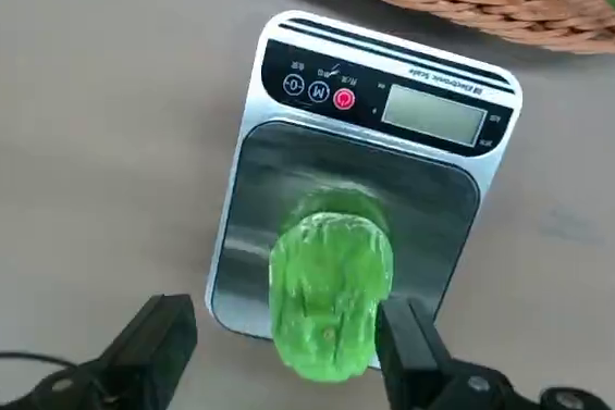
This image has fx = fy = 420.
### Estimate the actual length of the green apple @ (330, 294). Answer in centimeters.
10.1 centimeters

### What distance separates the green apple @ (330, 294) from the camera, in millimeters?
185 millimeters

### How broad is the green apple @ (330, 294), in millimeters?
60 millimeters

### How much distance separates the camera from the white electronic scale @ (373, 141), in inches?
9.4 inches

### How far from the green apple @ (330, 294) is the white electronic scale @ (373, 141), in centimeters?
9.3 centimeters

